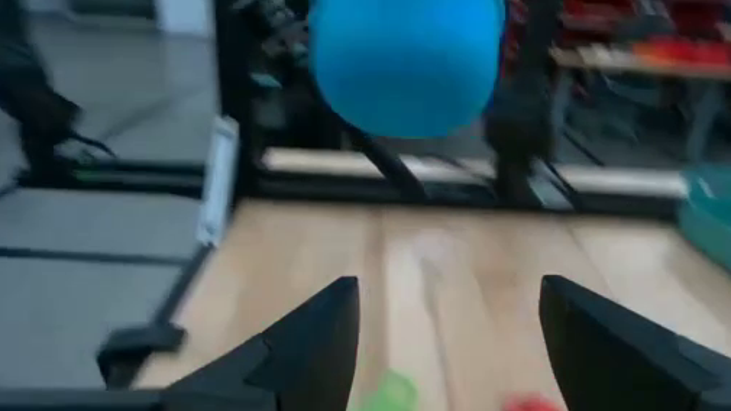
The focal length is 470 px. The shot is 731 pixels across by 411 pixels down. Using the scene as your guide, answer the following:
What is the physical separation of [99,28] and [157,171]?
6.11 meters

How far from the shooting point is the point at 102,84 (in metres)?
4.15

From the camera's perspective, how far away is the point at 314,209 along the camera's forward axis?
0.60 meters

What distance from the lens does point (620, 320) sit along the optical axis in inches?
2.99

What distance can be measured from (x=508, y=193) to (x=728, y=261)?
0.26 meters

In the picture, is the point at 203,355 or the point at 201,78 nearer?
the point at 203,355

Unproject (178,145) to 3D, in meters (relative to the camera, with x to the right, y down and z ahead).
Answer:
(-1.157, -0.374, 3.026)

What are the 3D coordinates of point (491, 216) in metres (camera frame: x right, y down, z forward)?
(0.164, 0.014, 0.597)

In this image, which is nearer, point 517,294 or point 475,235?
point 517,294

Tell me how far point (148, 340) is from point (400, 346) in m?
0.20

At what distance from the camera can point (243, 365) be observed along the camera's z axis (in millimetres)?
65

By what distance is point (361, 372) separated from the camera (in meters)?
0.36

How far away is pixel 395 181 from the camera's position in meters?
0.60

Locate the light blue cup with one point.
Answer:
(404,38)

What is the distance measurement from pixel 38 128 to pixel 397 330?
19.51 inches

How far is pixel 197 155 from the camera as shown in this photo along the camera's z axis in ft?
9.50

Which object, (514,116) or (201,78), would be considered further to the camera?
(201,78)

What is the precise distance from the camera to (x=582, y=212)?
0.60 m
